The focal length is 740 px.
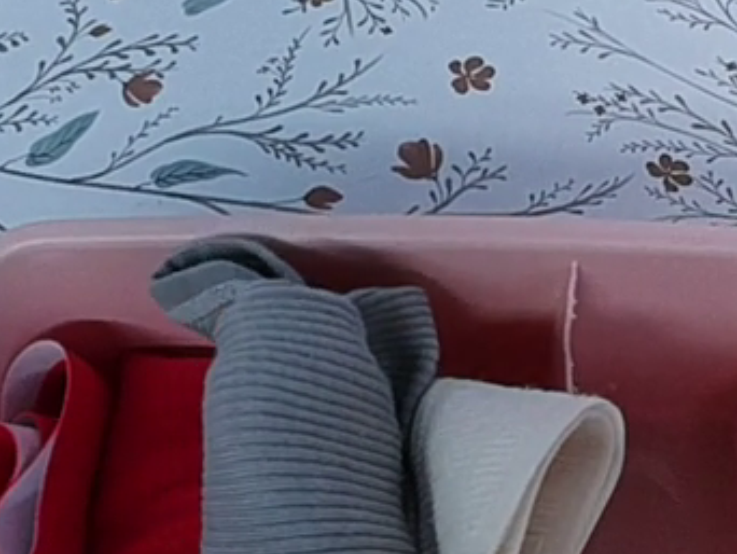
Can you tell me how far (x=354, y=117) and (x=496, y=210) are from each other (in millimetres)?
57

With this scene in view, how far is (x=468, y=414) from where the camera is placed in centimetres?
9.5

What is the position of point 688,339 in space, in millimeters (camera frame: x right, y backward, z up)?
(66, -141, -12)

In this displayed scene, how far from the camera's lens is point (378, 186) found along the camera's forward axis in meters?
0.23

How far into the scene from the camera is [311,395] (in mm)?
93

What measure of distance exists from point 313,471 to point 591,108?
7.30 inches

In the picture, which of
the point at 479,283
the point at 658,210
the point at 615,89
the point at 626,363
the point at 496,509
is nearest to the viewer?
the point at 496,509

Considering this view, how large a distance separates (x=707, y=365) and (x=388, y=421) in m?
0.09

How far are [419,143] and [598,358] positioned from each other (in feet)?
0.35

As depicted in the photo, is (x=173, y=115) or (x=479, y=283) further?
(x=173, y=115)

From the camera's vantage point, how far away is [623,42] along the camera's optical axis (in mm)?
246

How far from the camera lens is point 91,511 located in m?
0.14

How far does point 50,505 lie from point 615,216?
174 mm

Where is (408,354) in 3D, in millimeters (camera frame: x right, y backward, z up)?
(6, -107, -11)

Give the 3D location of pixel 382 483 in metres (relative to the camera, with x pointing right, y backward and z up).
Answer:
(0.002, -0.089, -0.026)

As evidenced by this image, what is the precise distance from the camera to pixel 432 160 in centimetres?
22.8

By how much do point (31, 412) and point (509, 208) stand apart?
5.76 inches

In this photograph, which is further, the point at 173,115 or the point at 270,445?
the point at 173,115

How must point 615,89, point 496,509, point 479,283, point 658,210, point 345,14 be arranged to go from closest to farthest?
1. point 496,509
2. point 479,283
3. point 658,210
4. point 615,89
5. point 345,14

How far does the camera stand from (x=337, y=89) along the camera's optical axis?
0.801ft

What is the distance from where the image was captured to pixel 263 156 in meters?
0.23

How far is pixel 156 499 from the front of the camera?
5.30 inches
